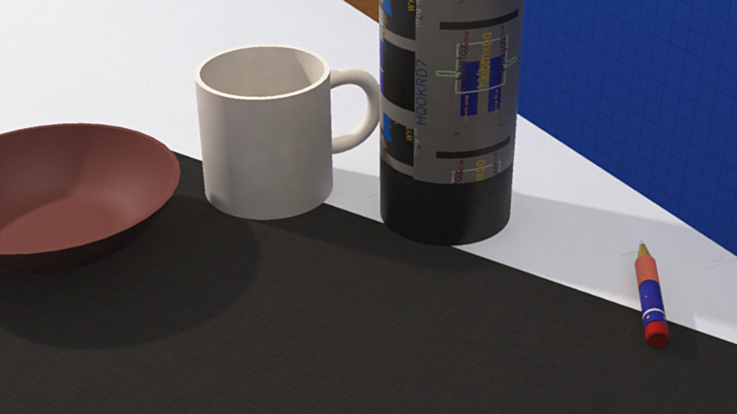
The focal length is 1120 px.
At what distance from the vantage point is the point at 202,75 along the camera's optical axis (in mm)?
649

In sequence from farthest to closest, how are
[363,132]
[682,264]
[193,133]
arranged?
[193,133]
[363,132]
[682,264]

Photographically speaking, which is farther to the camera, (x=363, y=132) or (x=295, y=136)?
(x=363, y=132)

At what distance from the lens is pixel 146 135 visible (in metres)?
0.660

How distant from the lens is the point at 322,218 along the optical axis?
0.648 metres

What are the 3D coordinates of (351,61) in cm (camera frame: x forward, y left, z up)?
(84.6, 1.3, 11.0)

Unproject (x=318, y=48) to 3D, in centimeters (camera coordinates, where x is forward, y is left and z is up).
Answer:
(86.9, 3.9, 12.3)

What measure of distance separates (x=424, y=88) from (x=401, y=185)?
0.063 m

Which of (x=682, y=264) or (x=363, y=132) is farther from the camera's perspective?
(x=363, y=132)

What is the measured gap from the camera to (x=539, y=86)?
3.927 ft

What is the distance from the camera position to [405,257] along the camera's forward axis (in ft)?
2.009

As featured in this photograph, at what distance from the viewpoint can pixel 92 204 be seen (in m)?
0.655

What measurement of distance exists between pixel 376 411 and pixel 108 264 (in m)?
0.188

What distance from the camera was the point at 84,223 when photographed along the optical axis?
2.091 ft

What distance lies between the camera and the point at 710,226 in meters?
1.017

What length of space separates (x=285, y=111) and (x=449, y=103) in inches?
3.76

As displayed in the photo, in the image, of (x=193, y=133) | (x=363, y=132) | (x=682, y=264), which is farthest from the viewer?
(x=193, y=133)

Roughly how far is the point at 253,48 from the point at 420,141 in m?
0.139

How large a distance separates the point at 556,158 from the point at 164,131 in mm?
259

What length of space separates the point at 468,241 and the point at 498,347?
0.093m

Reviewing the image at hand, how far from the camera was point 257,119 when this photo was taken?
61.4 centimetres

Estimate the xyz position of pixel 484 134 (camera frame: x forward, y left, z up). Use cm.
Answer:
(59.0, -6.1, 3.8)

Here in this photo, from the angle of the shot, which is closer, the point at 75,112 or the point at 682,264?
the point at 682,264
